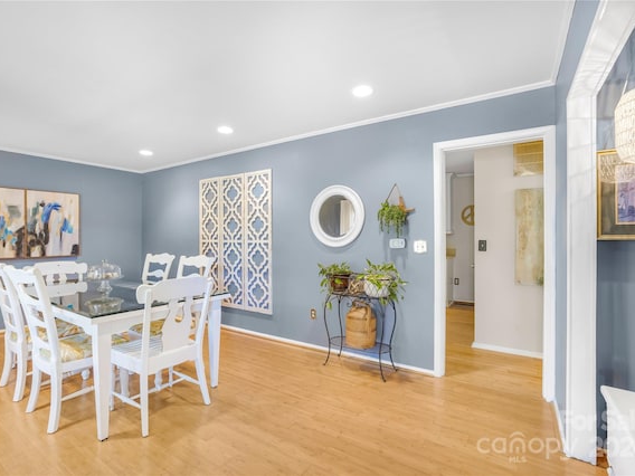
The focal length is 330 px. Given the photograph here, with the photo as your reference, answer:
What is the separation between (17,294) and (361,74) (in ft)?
9.31

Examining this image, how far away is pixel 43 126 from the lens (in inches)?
134

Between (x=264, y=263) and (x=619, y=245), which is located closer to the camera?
(x=619, y=245)

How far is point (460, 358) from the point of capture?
3.42m

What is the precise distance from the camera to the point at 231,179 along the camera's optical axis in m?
4.39

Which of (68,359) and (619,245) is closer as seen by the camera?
(619,245)

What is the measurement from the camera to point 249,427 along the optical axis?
2172 mm

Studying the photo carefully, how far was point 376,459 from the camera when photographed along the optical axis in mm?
1862

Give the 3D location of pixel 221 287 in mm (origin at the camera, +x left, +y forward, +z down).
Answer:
(1283, 4480, 667)

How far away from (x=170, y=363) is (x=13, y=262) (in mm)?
3569

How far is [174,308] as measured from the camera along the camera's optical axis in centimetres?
216

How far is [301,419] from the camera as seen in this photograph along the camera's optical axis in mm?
2269

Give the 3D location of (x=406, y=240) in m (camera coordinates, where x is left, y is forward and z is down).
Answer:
(-0.82, 3.10, 0.03)

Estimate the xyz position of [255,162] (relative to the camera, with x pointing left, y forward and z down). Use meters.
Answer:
(0.78, 4.17, -0.94)

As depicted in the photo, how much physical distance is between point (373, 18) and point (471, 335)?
149 inches

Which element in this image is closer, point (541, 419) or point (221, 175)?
point (541, 419)

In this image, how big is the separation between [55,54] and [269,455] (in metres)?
2.75

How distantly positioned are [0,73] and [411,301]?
3.60m

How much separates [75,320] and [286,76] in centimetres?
214

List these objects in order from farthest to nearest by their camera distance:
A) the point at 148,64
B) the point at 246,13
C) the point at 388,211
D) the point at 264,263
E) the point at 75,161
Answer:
1. the point at 75,161
2. the point at 264,263
3. the point at 388,211
4. the point at 148,64
5. the point at 246,13

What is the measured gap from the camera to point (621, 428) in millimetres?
1350

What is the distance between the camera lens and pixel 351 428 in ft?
7.10

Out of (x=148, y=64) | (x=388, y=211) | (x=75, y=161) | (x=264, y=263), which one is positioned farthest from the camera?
(x=75, y=161)
